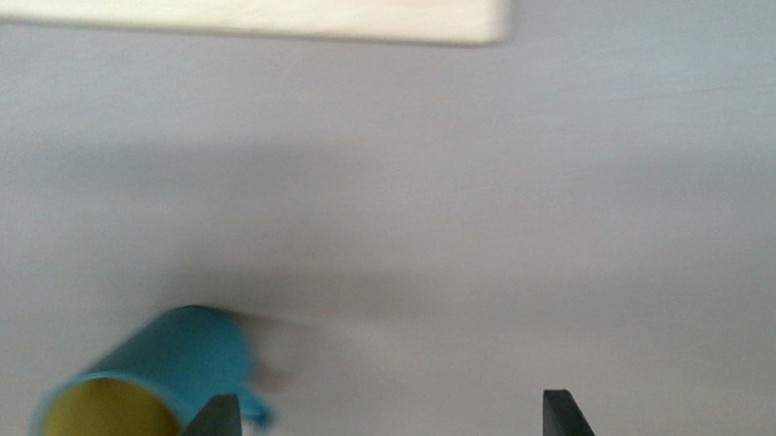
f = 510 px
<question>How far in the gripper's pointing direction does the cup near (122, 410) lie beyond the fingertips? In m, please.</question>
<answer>0.121 metres</answer>
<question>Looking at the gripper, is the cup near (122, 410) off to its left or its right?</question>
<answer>left</answer>
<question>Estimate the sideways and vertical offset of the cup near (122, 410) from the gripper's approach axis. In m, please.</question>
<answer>left 0.162 metres; down 0.066 metres</answer>
